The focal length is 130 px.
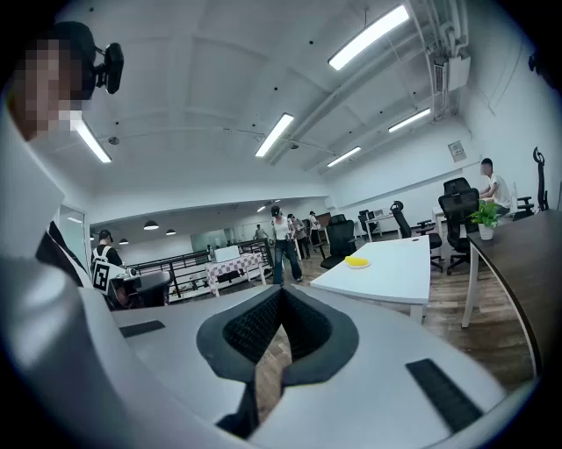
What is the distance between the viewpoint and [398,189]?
3.61m

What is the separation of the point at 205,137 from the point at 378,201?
5866 millimetres

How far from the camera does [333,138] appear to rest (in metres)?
3.64

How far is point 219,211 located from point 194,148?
3107 mm

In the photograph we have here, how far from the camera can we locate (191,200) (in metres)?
3.01

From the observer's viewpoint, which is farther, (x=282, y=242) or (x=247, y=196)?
(x=247, y=196)

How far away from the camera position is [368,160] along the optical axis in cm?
419.6

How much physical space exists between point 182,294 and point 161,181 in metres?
2.85

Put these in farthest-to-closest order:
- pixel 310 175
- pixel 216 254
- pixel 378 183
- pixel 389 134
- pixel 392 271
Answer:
pixel 310 175 > pixel 378 183 > pixel 389 134 > pixel 216 254 > pixel 392 271

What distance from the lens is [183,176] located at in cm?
296.5

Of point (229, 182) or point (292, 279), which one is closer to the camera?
point (292, 279)

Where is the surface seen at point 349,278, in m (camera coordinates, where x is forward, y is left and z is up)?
(0.669, -0.381, -0.330)

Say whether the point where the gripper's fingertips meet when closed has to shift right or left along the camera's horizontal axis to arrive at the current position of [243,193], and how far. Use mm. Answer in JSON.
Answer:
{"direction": "left", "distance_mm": 1132}

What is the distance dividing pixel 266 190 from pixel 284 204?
81.23 inches

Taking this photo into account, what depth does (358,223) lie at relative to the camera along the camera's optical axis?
500.4cm

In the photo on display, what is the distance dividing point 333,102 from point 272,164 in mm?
2725

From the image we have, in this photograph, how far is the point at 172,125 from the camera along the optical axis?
204.4 cm

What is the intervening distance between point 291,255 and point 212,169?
315.6 centimetres

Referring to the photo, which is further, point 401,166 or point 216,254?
point 401,166

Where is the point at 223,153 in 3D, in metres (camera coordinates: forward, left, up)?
(3.520, 1.742, 1.967)

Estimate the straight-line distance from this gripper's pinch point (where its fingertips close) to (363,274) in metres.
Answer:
0.77

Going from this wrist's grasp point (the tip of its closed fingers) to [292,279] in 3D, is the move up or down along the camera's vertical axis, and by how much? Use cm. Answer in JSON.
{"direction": "down", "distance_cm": 125.6}

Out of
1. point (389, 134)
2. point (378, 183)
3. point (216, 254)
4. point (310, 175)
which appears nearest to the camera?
point (216, 254)

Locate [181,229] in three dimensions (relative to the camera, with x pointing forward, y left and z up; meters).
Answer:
(5.660, 4.995, -0.457)

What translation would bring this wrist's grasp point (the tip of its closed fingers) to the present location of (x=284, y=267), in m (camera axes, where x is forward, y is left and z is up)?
(3.755, -0.087, -1.387)

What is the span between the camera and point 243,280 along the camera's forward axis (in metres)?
3.18

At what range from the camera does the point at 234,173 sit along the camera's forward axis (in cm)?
372.5
